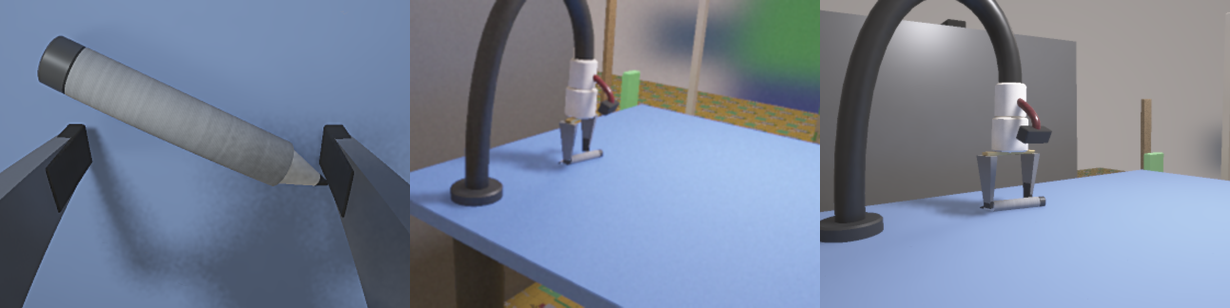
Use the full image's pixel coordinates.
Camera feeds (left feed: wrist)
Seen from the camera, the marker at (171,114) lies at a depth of 11.2 cm.
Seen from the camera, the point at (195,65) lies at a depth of 12.2 cm.
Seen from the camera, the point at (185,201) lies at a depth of 15.3 cm.
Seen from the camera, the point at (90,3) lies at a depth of 11.0 cm.
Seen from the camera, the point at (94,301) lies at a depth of 19.8 cm.
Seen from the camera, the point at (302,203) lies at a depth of 15.3 cm.
